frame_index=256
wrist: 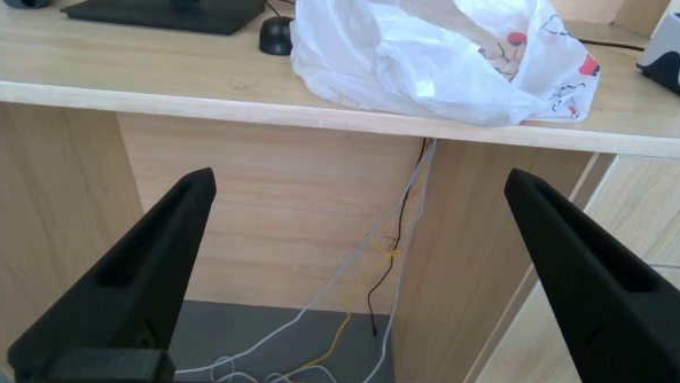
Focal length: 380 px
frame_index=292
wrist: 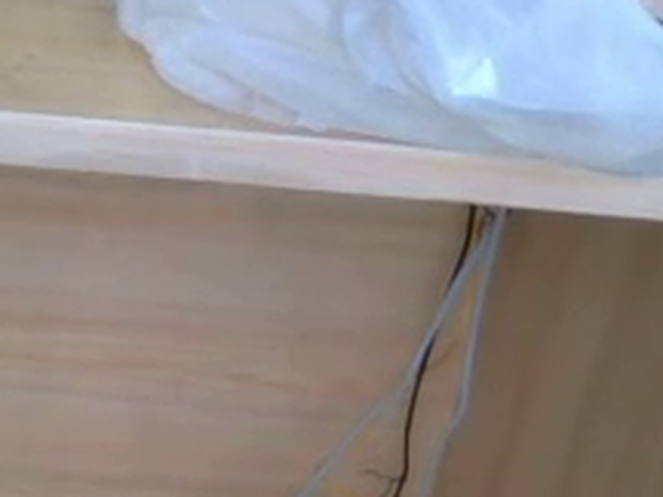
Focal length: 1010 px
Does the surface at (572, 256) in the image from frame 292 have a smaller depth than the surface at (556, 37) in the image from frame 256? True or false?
False.

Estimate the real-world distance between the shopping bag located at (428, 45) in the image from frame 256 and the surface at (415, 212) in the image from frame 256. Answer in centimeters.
Approx. 78.9 cm.

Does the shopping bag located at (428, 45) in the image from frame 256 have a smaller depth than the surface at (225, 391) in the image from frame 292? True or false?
True.

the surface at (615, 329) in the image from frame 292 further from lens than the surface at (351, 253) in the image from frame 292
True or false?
False.

